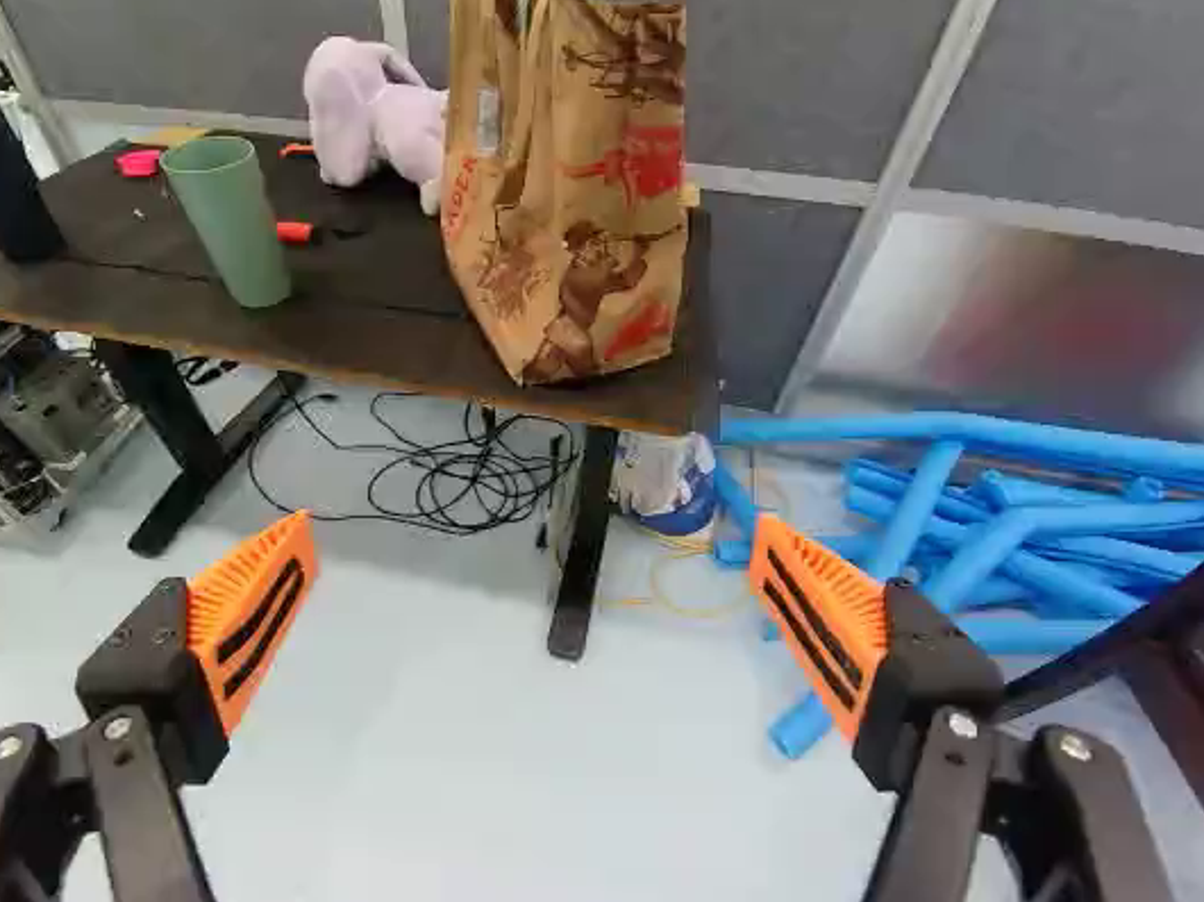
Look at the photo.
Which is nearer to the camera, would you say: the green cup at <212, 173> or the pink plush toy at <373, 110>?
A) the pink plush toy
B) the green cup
B
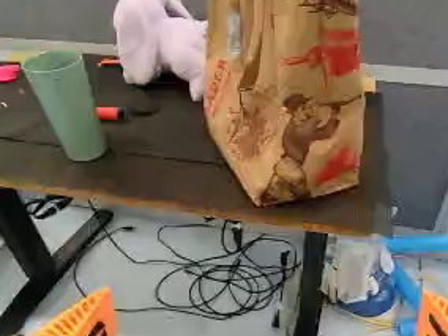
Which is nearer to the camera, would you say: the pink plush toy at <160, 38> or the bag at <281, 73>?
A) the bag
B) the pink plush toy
A
